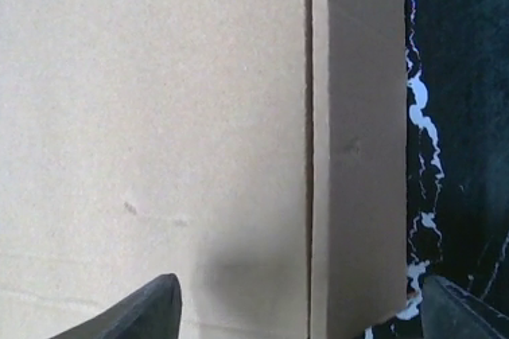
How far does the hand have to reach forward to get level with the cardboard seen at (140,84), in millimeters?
59mm.
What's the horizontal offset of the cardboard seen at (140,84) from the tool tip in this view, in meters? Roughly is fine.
0.05m left.
